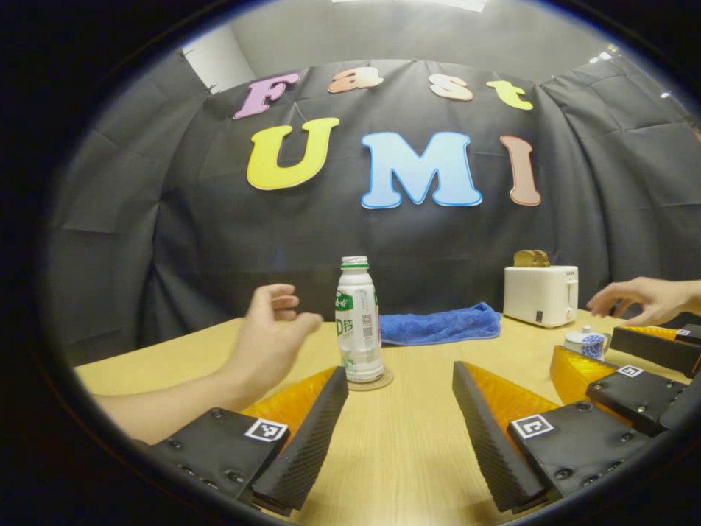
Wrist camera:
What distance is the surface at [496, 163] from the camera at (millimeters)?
612
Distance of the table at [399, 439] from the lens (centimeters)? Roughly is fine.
18
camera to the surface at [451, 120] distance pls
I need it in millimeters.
647
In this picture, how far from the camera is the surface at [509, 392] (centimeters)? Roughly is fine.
8
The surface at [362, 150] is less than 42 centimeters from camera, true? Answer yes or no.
No.
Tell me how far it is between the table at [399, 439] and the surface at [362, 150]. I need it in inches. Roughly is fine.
33
